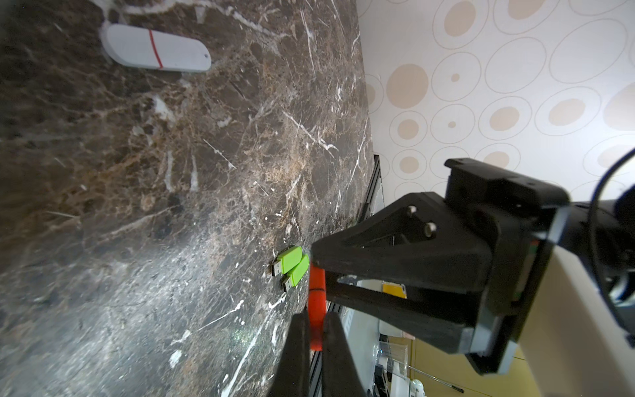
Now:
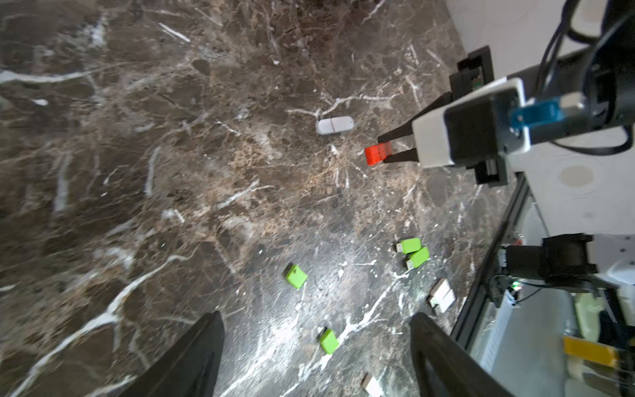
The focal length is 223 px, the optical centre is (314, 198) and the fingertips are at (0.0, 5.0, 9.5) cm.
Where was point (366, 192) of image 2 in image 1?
[233, 194]
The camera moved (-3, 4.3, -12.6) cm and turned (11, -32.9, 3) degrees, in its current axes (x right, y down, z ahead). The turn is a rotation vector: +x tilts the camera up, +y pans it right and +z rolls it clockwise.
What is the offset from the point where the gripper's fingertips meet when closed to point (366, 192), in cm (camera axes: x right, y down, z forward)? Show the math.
Same point in image 1: (233, 194)
Lens distortion: small
Corrected for the turn = (233, 194) rotated by (-11, 32.9, -3) degrees = (366, 239)
Parallax in y = 239 - 192 = 47 px
Pixels from centre = 239 - 198 = 41 px
Depth = (focal length × move down - pixels from centre × move ahead) / parallax = (223 × 4.3 - 41 × (-12.6)) / 47 = (958.9 - (-516.6)) / 47 = 1475.5 / 47 = 31.4 cm
Right of the camera = (x - centre x) × depth / focal length = (366 - 314) × 31.4 / 223 = 7.3 cm
Down from the camera = (y - centre y) × depth / focal length = (192 - 198) × 31.4 / 223 = -0.8 cm
Offset = (right, down, depth) - fingertips = (7.3, -0.8, 31.4) - (0.0, 5.0, 9.5) = (7.3, -5.8, 21.9) cm
Between the fingers? no
